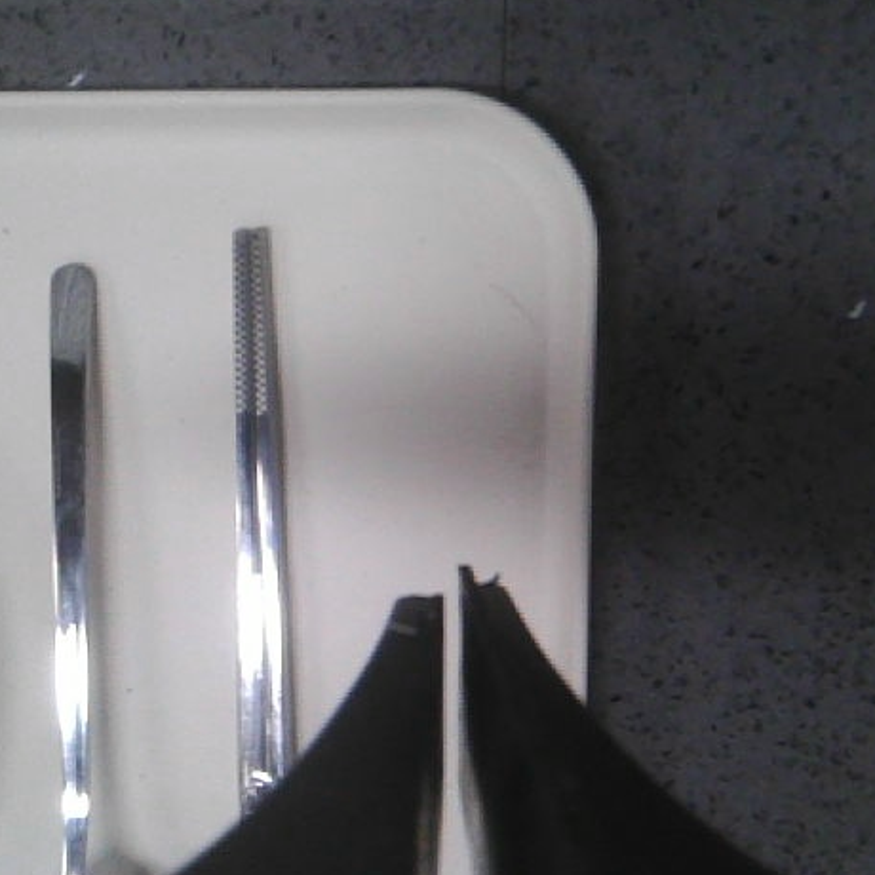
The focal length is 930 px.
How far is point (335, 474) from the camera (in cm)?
21.2
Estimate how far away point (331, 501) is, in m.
0.213
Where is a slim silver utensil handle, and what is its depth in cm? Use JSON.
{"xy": [263, 649], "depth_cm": 21.5}
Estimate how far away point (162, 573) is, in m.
0.215
